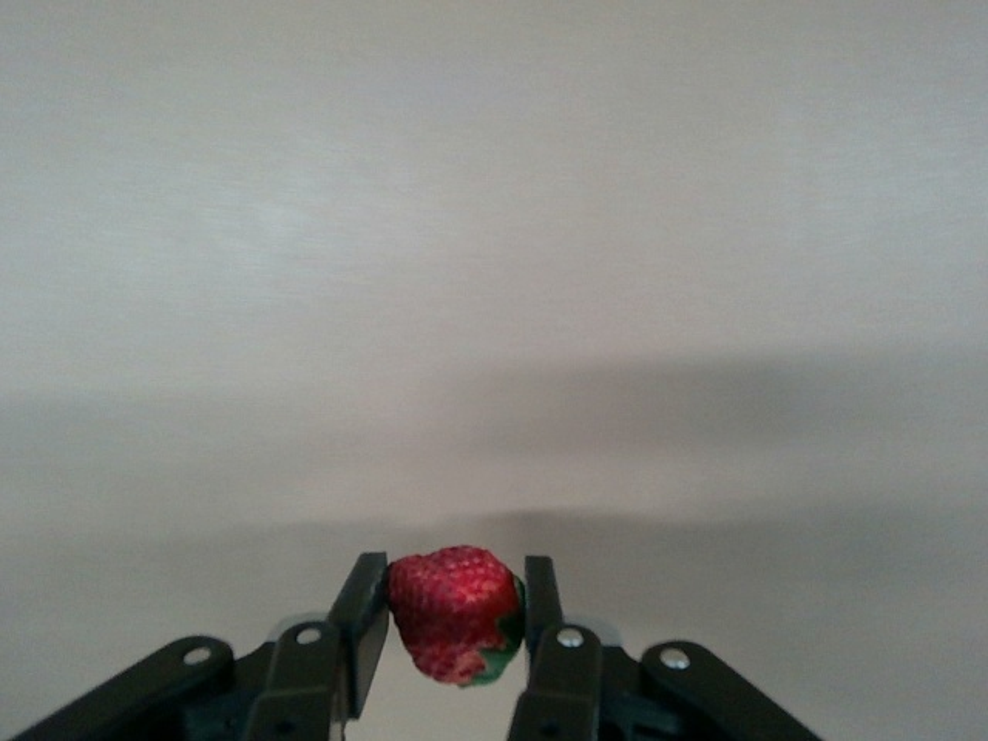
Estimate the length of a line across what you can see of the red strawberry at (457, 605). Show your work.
Actual size ~ 3.1 cm
Endpoints: (446, 548), (473, 684)
Apparent size = sqrt((473 - 446)**2 + (684 - 548)**2) = 139 px
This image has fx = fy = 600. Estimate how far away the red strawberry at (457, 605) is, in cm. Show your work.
Depth = focal length * actual size / apparent size = 600 * 3.1 / 139 = 13.4 cm
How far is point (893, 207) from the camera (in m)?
0.199
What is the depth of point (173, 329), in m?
0.214
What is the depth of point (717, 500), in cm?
21.4
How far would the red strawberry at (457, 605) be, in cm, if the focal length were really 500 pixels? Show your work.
Depth = focal length * actual size / apparent size = 500 * 3.1 / 139 = 11.2 cm
